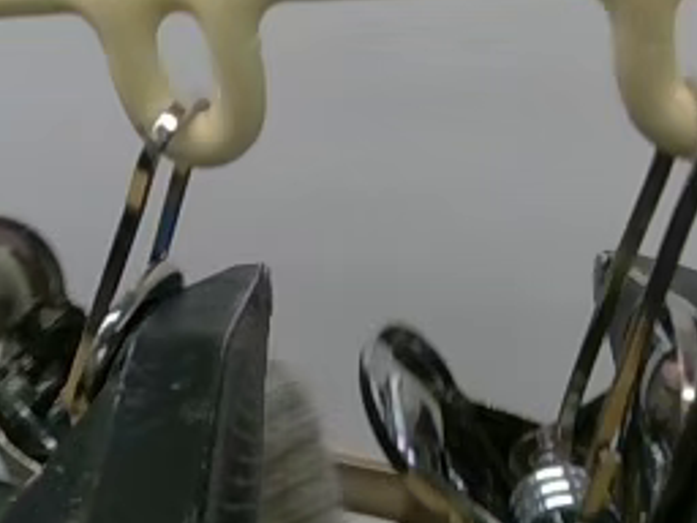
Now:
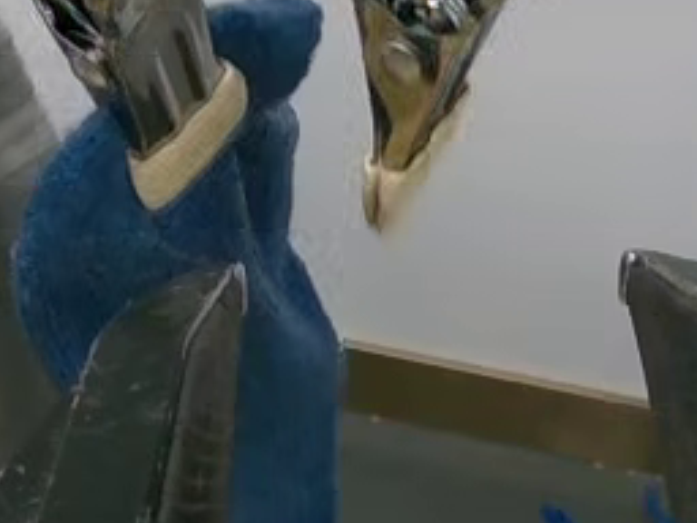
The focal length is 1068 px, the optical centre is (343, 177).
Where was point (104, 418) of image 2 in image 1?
on the gripper
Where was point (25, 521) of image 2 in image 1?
on the gripper
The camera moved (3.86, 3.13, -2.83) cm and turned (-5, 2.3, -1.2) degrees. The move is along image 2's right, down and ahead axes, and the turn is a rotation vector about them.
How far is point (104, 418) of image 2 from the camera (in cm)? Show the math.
Same point in image 1: it moves with the camera, so can't triangulate
Estimated depth ≈ 7.4 cm
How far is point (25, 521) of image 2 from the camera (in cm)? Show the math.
Same point in image 1: it moves with the camera, so can't triangulate
Estimated depth ≈ 6.7 cm
